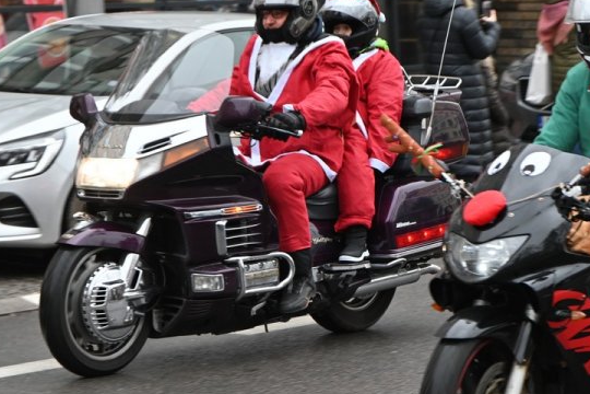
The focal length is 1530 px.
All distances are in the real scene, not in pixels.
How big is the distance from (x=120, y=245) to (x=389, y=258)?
1575 mm

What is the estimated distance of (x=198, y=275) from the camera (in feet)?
21.9

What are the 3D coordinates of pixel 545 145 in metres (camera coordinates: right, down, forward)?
(0.88, -0.18, 5.38)

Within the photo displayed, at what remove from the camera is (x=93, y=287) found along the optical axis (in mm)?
6554

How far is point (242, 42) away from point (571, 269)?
5.09 meters

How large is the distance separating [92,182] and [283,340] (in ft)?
4.73

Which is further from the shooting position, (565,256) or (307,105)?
(307,105)

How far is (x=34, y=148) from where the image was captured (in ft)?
30.5

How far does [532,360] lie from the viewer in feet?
16.1

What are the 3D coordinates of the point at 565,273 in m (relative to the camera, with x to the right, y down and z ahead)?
(0.84, 0.24, 4.78)

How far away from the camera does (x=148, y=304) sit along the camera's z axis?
6.75 meters

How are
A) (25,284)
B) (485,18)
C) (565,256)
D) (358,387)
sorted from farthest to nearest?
1. (485,18)
2. (25,284)
3. (358,387)
4. (565,256)

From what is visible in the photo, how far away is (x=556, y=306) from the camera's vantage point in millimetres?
4762

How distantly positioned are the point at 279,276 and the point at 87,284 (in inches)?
35.9

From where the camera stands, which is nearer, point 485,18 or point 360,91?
point 360,91

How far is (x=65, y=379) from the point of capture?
269 inches

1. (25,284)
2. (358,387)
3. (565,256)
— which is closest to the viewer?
(565,256)

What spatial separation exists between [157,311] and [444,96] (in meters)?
2.60

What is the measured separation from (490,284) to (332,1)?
339 centimetres

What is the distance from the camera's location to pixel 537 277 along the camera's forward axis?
4.73 meters

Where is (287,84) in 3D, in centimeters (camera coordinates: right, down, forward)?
(-3, -52, 717)

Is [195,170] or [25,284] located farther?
[25,284]

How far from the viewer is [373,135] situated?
7740 millimetres
